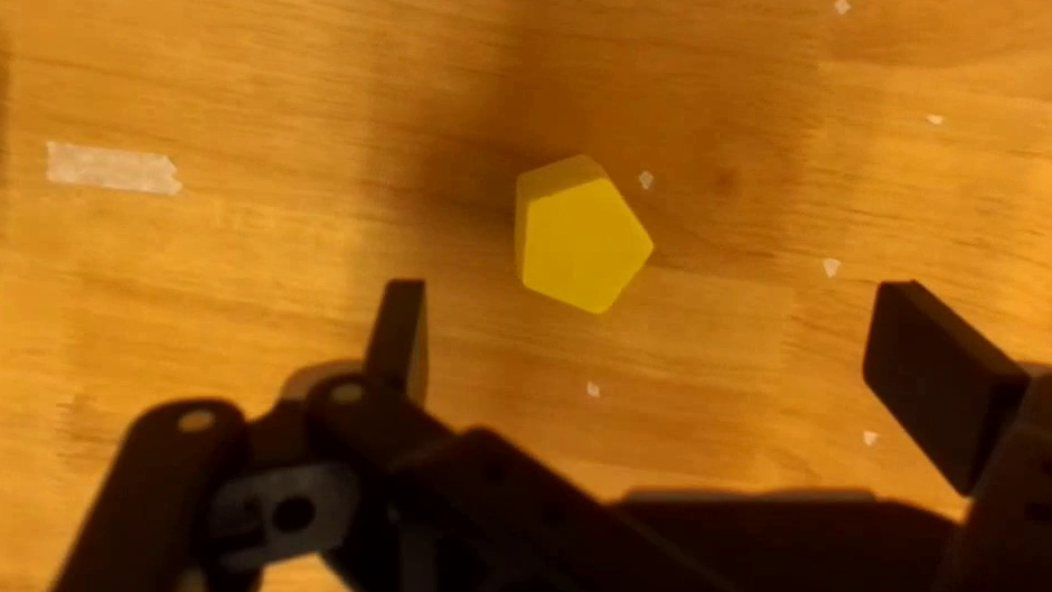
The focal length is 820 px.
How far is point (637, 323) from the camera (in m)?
0.291
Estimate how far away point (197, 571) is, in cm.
8.6
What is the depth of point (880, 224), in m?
0.285
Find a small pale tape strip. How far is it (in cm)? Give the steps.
Pixel: (84, 166)
Endpoints: (48, 161), (175, 175)
Span in pixels = √((175 - 48)² + (175 - 161)²) = 128 px
Physical span ≈ 4.0 cm
Distance from the camera = focal length · physical span / span in pixels = 820 · 4.0 / 128 = 25.6 cm
